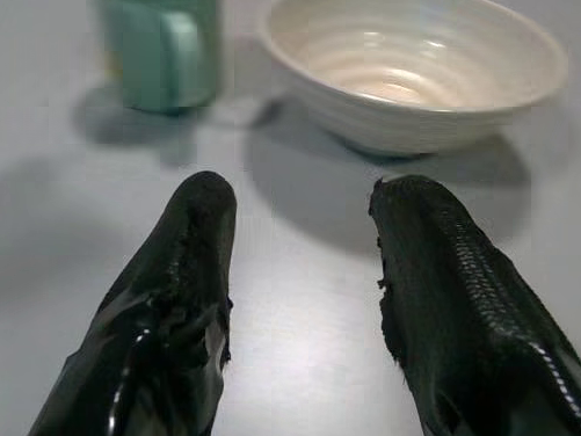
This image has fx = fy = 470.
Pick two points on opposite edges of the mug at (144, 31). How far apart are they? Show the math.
Real size ≈ 7.1 cm
Opposite edges: (103, 35), (222, 26)
Size in pixels = sqrt((222 - 103)^2 + (35 - 26)^2) = 119 px
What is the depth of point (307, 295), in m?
0.207
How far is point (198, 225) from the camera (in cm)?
8.1
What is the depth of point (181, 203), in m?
0.086
